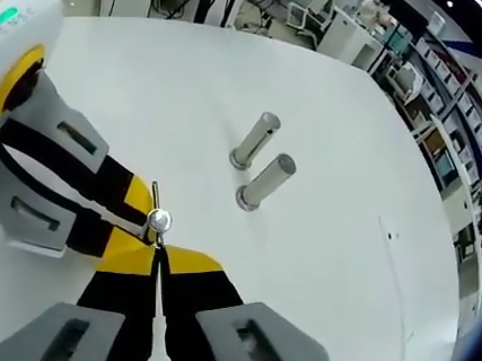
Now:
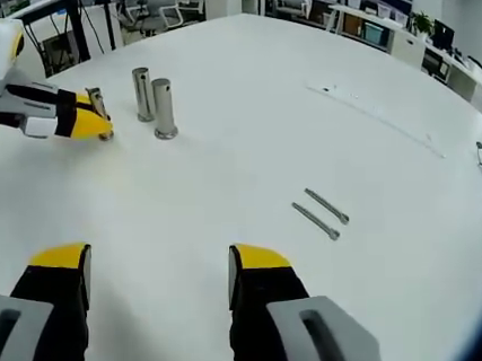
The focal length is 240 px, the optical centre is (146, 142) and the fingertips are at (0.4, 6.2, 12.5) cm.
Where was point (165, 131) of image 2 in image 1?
[248, 200]
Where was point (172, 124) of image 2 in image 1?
[259, 200]
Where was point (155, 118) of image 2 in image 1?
[249, 178]
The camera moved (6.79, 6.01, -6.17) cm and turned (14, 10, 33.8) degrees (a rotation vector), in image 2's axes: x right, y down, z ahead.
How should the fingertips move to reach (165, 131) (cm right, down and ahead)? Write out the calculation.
Same point in image 1: (248, 200)
Lens distortion: too large to triangulate
Estimated depth ≈ 26.2 cm
Right of the camera = (x - centre x) · depth / focal length = (165 - 146) · 26.2 / 240 = 2.1 cm
Down from the camera = (y - centre y) · depth / focal length = (131 - 142) · 26.2 / 240 = -1.2 cm
Offset = (right, down, depth) - fingertips = (2.1, -1.2, 26.2) - (0.4, 6.2, 12.5) = (1.7, -7.4, 13.7) cm
If I closed now, would that point be between the fingertips? no
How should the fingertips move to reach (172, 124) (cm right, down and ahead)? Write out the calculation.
Same point in image 1: (259, 200)
Lens distortion: too large to triangulate
Estimated depth ≈ 26.0 cm
Right of the camera = (x - centre x) · depth / focal length = (172 - 146) · 26.0 / 240 = 2.8 cm
Down from the camera = (y - centre y) · depth / focal length = (124 - 142) · 26.0 / 240 = -1.9 cm
Offset = (right, down, depth) - fingertips = (2.8, -1.9, 26.0) - (0.4, 6.2, 12.5) = (2.4, -8.1, 13.5) cm
If I closed now, would that point be between the fingertips? no
